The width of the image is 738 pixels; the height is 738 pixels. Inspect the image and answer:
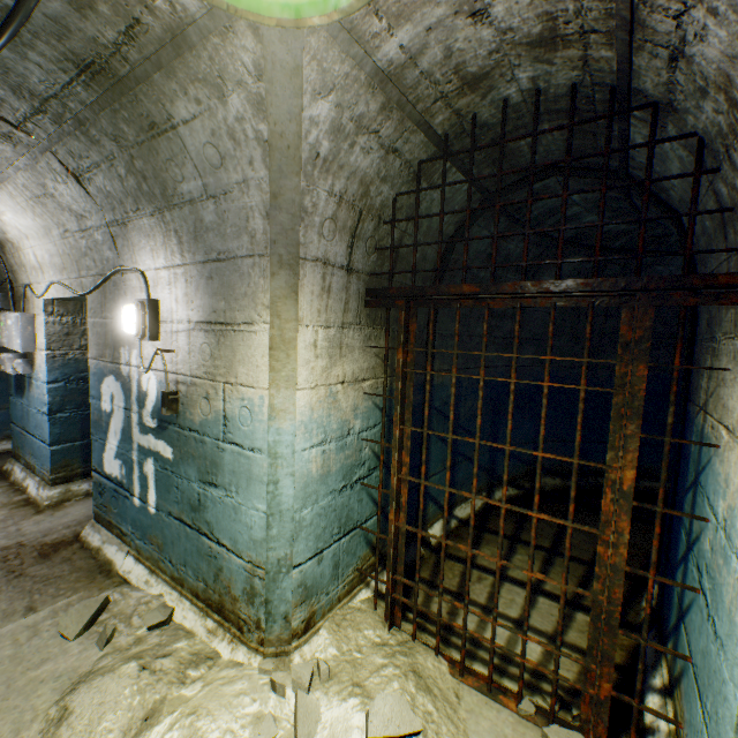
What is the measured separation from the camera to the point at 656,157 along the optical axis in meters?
1.87

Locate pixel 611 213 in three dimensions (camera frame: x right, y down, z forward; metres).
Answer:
(2.19, -1.40, 3.32)

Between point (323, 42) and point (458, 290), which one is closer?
point (323, 42)

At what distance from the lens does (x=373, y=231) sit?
220 centimetres

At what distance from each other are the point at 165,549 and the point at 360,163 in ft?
9.04

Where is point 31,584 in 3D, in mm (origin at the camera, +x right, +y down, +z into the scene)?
(-2444, 1558, 2674)

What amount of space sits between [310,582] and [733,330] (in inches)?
91.2

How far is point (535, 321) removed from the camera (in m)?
4.49

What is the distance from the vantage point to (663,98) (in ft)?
4.72

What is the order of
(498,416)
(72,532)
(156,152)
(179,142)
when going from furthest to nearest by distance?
(498,416), (72,532), (156,152), (179,142)

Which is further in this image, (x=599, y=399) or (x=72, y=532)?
(x=599, y=399)

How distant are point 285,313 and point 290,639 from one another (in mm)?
1765

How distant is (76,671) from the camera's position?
2018 mm

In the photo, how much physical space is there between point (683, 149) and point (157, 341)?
9.87ft

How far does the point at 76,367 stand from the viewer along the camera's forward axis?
3959mm

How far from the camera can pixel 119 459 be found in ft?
9.52

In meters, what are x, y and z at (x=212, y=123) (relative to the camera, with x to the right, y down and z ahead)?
(-0.69, -1.08, 1.63)

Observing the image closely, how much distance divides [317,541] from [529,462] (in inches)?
138

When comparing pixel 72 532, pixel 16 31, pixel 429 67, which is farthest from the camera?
pixel 72 532

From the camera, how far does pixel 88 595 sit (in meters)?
2.58

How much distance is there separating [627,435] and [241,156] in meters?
2.10

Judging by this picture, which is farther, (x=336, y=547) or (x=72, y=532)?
(x=72, y=532)

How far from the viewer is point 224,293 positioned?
6.63ft
